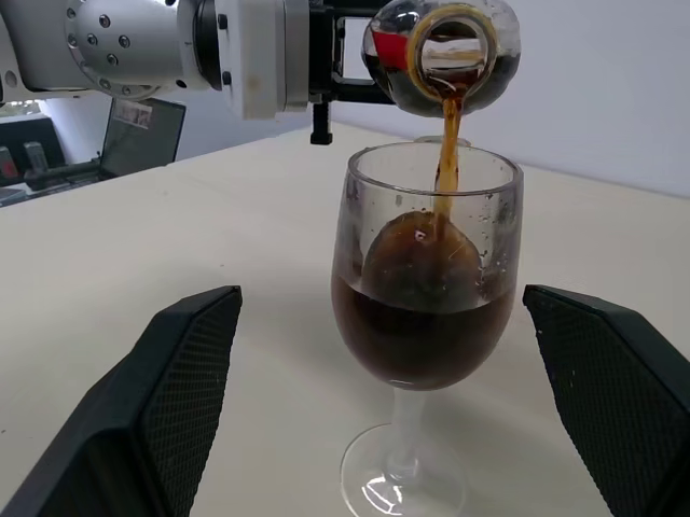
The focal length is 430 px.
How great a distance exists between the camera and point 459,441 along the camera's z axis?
247 millimetres

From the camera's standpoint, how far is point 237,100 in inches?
7.16

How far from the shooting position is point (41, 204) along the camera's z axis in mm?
582

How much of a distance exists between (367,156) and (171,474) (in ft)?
0.429

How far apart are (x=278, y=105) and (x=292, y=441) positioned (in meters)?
0.186

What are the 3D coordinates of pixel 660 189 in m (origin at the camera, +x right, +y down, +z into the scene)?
(0.450, -0.101, 0.591)

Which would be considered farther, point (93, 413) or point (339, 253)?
point (339, 253)

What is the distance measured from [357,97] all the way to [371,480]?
0.655 feet

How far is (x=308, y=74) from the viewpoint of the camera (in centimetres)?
18.4

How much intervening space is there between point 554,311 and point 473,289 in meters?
0.064

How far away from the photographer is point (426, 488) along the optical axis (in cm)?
22.4

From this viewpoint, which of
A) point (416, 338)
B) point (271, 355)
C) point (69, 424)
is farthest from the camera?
point (271, 355)

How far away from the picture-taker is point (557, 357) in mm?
89

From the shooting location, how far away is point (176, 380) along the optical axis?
0.215 ft

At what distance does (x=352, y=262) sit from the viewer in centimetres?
16.5

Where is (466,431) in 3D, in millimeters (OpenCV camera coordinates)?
(75, 102, 252)

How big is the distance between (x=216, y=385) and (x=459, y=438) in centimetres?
20.6

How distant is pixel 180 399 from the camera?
6.7 centimetres

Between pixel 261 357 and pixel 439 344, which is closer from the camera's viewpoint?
pixel 439 344

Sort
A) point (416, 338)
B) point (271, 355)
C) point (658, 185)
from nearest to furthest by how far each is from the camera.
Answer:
point (416, 338) < point (271, 355) < point (658, 185)

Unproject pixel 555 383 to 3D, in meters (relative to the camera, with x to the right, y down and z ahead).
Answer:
(0.046, 0.026, 0.090)

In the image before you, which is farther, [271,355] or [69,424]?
[271,355]
